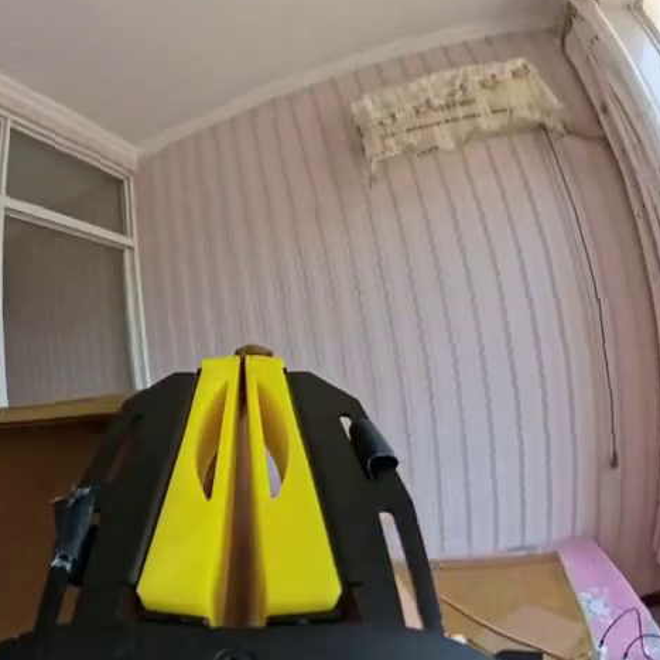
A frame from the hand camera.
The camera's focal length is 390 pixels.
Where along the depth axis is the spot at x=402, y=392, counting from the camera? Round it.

6 ft.

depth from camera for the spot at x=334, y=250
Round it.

7 ft.

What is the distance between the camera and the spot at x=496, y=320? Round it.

6 ft.

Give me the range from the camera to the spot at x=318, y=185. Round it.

7 ft.

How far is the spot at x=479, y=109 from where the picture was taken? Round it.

6 ft.

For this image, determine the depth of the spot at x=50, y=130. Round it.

6 ft.

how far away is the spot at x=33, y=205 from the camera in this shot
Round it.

5 ft.

